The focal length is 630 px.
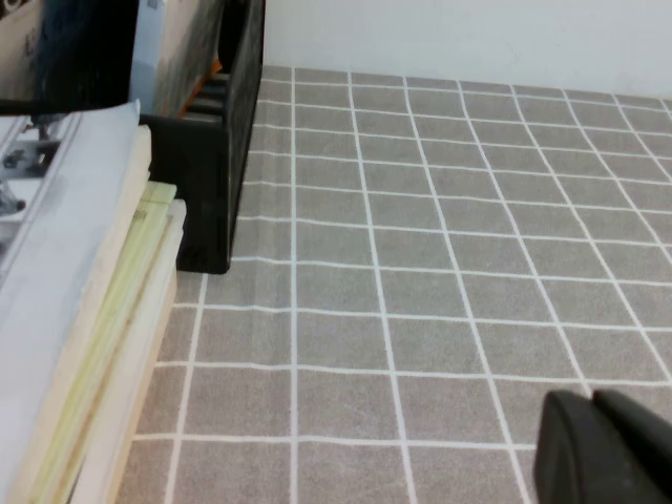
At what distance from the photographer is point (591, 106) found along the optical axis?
57.9cm

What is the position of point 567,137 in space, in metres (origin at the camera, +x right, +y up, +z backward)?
(0.193, 0.107, -0.532)

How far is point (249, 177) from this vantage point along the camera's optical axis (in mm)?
430

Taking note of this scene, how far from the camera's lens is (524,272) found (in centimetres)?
39.0

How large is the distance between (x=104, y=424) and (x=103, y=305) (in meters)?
0.044

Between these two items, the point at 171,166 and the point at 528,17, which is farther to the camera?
the point at 528,17

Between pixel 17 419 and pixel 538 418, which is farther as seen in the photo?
pixel 538 418

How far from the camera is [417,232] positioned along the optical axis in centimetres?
40.6

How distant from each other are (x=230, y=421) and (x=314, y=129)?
27.5 centimetres

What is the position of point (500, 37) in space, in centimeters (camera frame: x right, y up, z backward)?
(14.5, 20.0, -56.1)

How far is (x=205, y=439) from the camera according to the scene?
10.71 inches

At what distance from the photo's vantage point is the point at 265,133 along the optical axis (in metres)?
0.477

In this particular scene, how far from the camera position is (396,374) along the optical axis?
31.4cm

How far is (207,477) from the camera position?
10.19 inches

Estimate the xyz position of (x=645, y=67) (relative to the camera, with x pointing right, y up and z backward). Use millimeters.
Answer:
(284, 181, -586)

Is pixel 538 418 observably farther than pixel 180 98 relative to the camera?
No

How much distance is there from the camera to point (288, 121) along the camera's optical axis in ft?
1.631

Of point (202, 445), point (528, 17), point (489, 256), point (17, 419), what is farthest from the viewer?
point (528, 17)

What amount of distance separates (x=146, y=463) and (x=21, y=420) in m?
0.095

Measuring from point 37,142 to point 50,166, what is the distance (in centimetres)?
1.9

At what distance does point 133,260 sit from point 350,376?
0.118 meters

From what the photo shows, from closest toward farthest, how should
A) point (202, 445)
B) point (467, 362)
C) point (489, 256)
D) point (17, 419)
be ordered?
1. point (17, 419)
2. point (202, 445)
3. point (467, 362)
4. point (489, 256)

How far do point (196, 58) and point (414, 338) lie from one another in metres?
0.257
